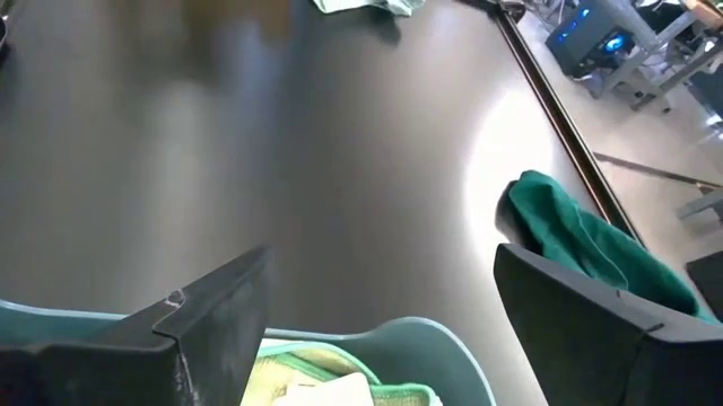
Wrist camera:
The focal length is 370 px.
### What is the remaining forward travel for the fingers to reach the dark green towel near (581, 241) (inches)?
11.8 inches forward.

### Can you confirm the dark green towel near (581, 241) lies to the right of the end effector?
Yep

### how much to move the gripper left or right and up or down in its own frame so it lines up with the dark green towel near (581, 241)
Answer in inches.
9.9 inches right / 5.5 inches down.

